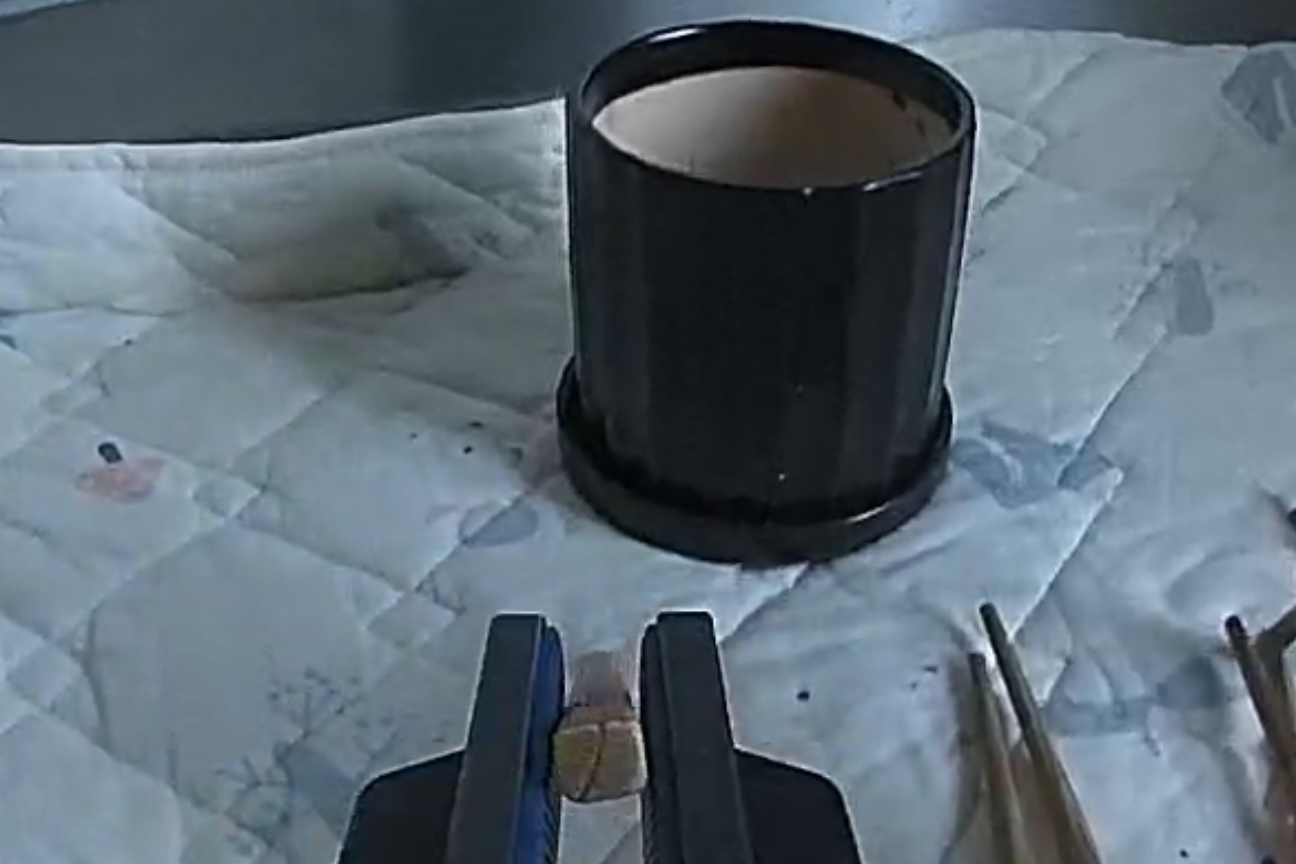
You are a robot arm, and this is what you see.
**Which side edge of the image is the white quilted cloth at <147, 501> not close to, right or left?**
right

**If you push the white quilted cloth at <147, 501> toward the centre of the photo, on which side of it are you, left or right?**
left

